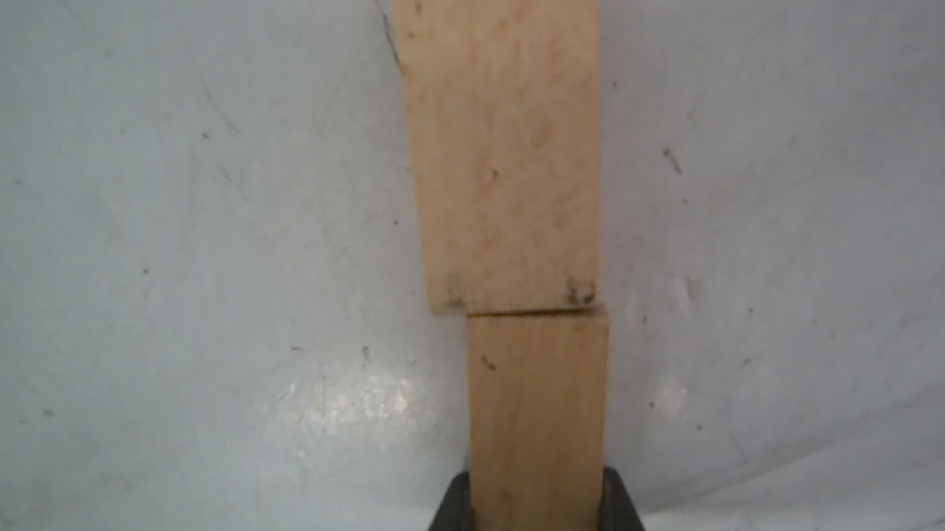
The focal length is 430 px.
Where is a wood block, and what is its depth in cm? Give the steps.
Location: (536, 369)
Opposite edges: (469, 470), (602, 470)
Apparent span = 602 - 469 = 133 px
Real span ≈ 2.4 cm
Depth = focal length * real span / apparent span = 430 * 2.4 / 133 = 7.8 cm
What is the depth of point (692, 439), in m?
0.091
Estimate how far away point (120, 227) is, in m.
0.082
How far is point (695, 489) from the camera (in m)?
0.094
